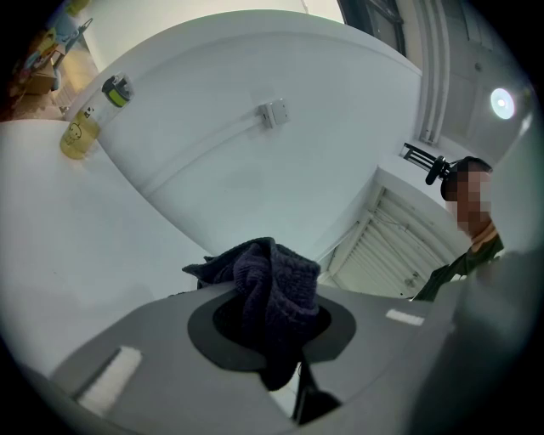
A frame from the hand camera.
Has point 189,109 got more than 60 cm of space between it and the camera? no
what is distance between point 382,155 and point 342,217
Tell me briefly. approx 83.5 cm
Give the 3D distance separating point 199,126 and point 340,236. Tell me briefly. 209.7 cm
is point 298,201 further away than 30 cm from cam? yes
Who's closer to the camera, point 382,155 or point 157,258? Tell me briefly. Looks like point 157,258.
